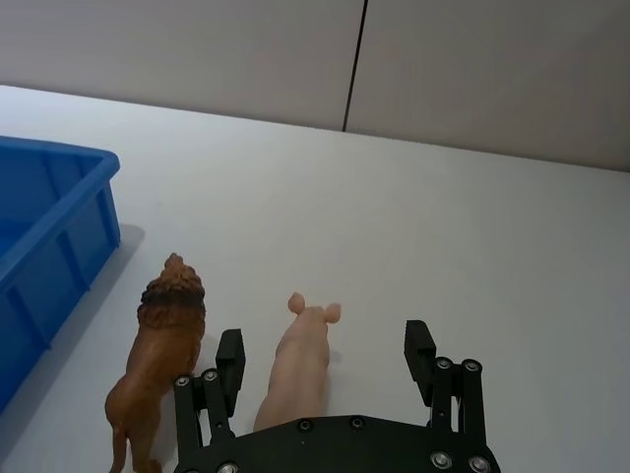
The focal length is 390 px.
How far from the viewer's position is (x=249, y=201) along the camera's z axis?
38.0 cm

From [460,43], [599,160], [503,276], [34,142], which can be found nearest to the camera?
[34,142]

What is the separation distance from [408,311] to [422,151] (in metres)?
0.288

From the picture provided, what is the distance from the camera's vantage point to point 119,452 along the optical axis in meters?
0.162

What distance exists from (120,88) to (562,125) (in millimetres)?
593

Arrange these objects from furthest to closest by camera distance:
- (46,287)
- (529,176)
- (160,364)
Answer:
(529,176) → (46,287) → (160,364)

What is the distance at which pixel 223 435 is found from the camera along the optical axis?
122mm

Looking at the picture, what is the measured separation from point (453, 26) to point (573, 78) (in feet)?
0.540

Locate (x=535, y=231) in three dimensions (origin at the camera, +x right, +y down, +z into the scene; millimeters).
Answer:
(229, -6, 397)

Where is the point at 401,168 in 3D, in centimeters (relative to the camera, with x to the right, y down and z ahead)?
(10.6, -8.3, 46.9)

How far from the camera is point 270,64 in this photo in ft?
1.606

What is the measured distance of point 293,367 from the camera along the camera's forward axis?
193 mm

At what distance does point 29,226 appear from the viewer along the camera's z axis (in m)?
0.306

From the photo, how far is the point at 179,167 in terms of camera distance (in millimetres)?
413

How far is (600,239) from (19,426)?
499 mm

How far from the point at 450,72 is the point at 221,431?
1.595ft

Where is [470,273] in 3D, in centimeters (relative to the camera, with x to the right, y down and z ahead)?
(13.5, 3.1, 33.4)

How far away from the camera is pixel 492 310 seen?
300mm

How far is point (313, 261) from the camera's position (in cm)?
32.3

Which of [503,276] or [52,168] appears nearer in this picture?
[52,168]

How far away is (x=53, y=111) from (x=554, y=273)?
58.3 cm
